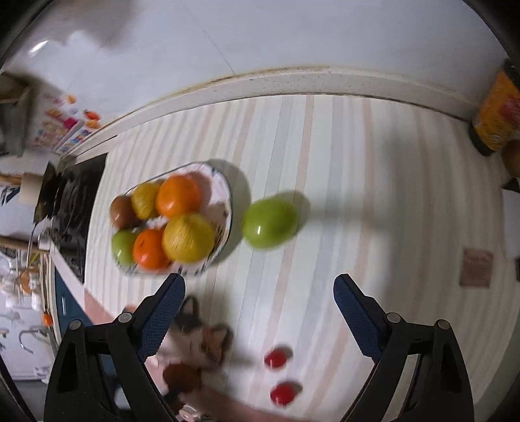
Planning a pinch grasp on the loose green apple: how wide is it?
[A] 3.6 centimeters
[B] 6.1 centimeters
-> B
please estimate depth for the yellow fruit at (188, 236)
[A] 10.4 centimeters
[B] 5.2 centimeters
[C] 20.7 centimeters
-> C
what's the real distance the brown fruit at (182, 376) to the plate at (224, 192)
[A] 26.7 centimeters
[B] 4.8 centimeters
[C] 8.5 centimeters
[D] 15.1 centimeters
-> A
